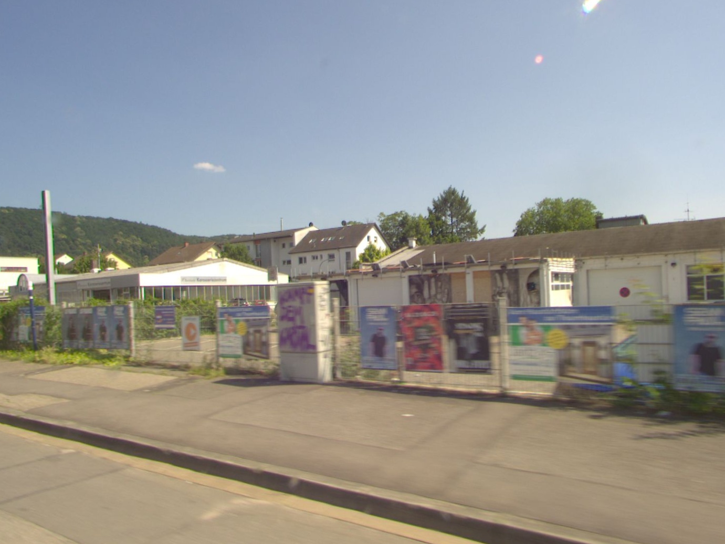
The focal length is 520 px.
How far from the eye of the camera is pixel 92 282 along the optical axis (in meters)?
52.6

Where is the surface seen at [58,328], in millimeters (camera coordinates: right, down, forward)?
(-6946, 1245, 11859)

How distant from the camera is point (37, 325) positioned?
1201 centimetres

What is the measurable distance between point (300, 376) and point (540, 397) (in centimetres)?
541

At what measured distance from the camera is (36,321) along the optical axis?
12.1m

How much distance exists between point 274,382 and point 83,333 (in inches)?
233

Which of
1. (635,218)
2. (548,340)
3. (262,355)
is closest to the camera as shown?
(548,340)

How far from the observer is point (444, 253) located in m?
40.6

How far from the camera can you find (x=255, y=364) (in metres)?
8.39

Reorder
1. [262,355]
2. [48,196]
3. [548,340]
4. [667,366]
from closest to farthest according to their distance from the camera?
[667,366] < [548,340] < [262,355] < [48,196]

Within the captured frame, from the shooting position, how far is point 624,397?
6699mm

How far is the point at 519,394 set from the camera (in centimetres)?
1076

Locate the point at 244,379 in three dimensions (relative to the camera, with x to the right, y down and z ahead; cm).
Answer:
(-183, 161, 797)

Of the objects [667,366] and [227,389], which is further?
[227,389]

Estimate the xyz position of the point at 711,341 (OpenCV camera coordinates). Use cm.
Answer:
(352, 67, 511)

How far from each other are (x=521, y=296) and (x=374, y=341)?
19833mm

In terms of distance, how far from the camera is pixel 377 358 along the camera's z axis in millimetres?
7225

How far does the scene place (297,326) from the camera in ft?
24.6

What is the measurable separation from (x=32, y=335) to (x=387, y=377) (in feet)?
30.9

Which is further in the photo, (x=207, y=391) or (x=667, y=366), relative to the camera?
(x=207, y=391)

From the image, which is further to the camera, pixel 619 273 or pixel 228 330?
pixel 619 273

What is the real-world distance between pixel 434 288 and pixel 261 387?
21.4 metres

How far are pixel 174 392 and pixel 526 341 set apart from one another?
4.82 meters
